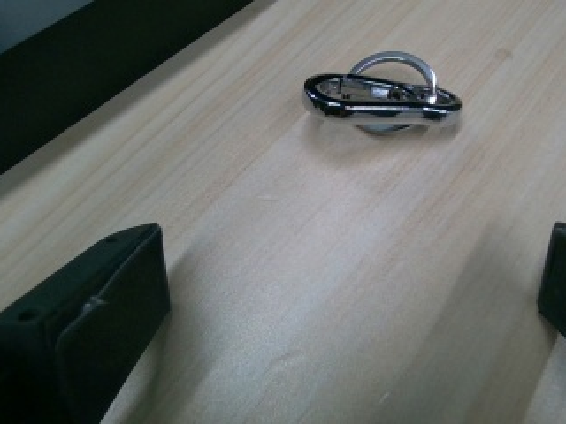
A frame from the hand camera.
Camera distance of pixel column 335, row 140? I need it in inches. Round it. Just the number.
5
Please compute the straight-line distance between pixel column 533, row 159 and pixel column 464, row 186. I need it in inches. Round it. Just the number.
1
Checking: how far is pixel column 533, row 159 from my camera right now? I need it in inches. Round it. Just the number.
4
how far away is pixel column 246, row 407 from the camera in this shot
I need it in inches. Round it. Just the number.
3
From the camera, how far is pixel column 306, row 271? I need it in inches. Round it. Just the number.
4
Pixel column 342, row 223 and pixel column 246, row 407: distance? I need it in inches. Round it. Just the number.
2
Looking at this photo, what's the depth of pixel column 464, row 186? I need it in inches. Round it. Just the number.
4
How far does pixel column 128, row 181 lie from the point of view of this shot? I need it in inches. Round it. Just the number.
5
